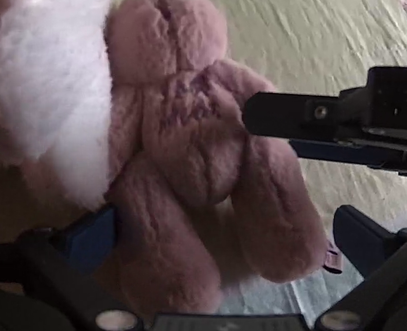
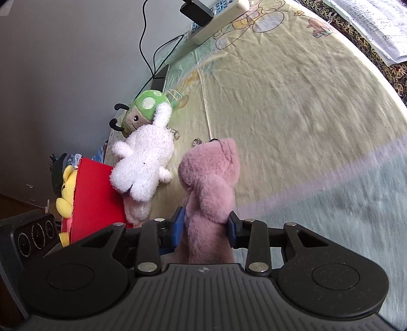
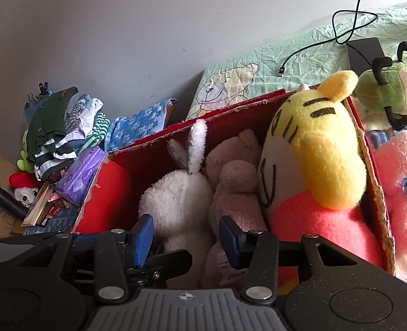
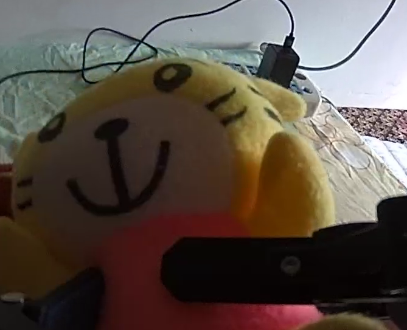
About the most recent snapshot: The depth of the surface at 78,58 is sixty-four centimetres.
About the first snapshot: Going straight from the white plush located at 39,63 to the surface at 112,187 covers six centimetres.
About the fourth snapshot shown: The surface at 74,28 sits sixty-six centimetres from the camera.
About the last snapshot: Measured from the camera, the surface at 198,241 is twelve centimetres away.
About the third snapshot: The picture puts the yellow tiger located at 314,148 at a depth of twelve centimetres.
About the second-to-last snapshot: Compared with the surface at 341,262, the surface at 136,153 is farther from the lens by twenty-three centimetres.
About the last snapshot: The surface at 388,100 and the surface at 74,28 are eighty-five centimetres apart.
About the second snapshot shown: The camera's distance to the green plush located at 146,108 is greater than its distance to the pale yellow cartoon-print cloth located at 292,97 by fourteen centimetres.
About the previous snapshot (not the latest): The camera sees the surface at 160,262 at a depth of fifteen centimetres.
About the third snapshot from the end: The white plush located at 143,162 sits twenty-five centimetres from the camera.
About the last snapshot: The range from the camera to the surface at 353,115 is one hundred six centimetres.
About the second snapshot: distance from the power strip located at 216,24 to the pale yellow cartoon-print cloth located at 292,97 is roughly twenty-eight centimetres
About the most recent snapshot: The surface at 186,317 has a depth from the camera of twelve centimetres.
